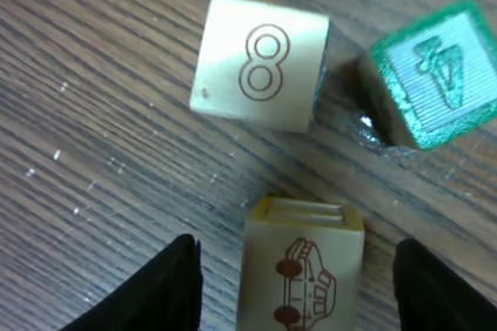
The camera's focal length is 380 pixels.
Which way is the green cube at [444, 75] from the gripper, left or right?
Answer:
right
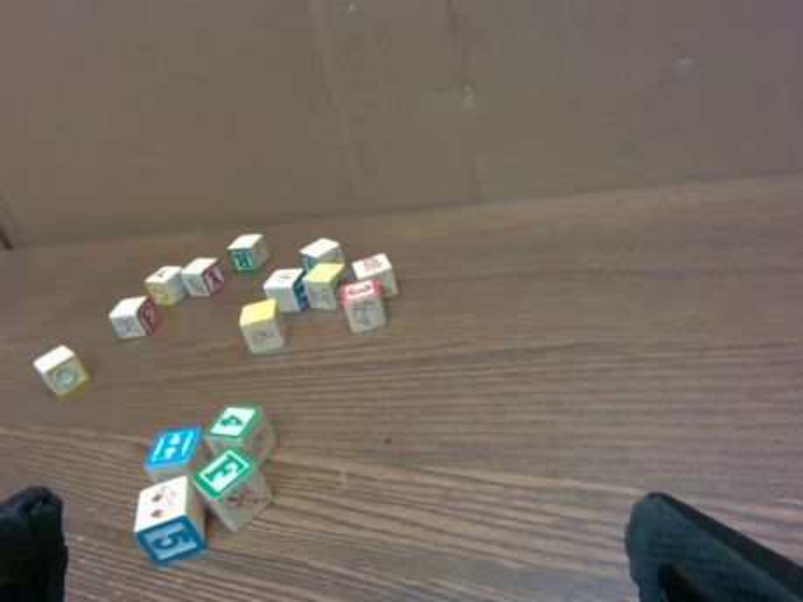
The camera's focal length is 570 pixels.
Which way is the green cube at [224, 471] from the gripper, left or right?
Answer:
left
